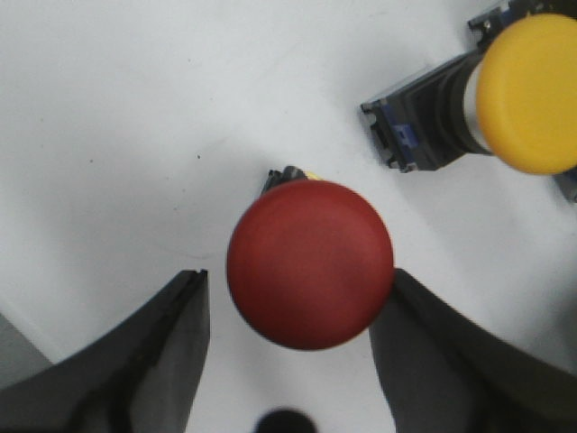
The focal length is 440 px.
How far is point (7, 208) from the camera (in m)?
0.15
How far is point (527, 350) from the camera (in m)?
0.20
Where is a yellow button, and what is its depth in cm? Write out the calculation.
Position in the image: (527, 77)
Edges: (526, 18), (526, 171)
Apparent span = 171 - 18 = 153 px
Physical span ≈ 3.7 cm
Depth = focal length × physical span / apparent span = 440 × 3.7 / 153 = 10.6 cm
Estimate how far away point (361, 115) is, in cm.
17.7
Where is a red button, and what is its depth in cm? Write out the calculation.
Position in the image: (309, 265)
Edges: (310, 180), (310, 348)
Apparent span = 348 - 180 = 168 px
Physical span ≈ 3.9 cm
Depth = focal length × physical span / apparent span = 440 × 3.9 / 168 = 10.2 cm
